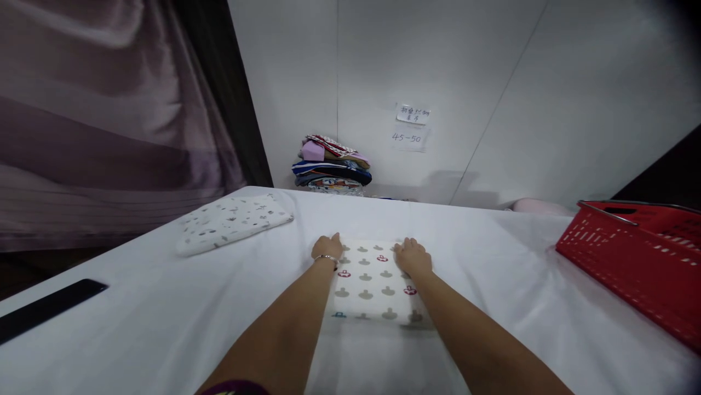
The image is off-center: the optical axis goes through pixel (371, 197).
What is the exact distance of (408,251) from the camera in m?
0.473

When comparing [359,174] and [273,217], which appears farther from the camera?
[359,174]

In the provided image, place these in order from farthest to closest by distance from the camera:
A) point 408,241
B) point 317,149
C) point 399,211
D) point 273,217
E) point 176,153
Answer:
point 176,153, point 317,149, point 399,211, point 273,217, point 408,241

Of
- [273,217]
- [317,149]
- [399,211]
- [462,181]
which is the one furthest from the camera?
[462,181]

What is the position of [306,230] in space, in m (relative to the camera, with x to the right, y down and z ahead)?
(-0.225, 0.150, 0.588)

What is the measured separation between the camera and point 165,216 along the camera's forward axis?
109.7 centimetres

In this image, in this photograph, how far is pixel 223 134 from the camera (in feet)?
4.227

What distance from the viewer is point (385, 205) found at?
2.583 feet

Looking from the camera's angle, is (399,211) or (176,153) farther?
(176,153)

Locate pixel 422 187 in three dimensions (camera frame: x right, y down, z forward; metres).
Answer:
(0.445, -0.126, 1.490)

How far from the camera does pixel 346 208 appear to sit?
729 millimetres

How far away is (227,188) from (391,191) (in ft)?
4.419

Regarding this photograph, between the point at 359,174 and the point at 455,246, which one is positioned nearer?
the point at 455,246

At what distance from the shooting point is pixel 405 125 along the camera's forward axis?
1.124 meters

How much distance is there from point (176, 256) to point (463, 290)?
75.2 cm

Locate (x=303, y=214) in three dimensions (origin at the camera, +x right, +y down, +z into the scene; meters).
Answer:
(-0.270, 0.086, 0.671)

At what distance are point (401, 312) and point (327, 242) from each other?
263 millimetres

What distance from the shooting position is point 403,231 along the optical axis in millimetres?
634

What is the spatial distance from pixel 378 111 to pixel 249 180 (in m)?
1.472

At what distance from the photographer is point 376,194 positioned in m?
1.484

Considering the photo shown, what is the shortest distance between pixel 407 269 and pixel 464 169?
1.293 m

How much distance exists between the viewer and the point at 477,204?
5.212 ft

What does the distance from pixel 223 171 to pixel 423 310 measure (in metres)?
1.682
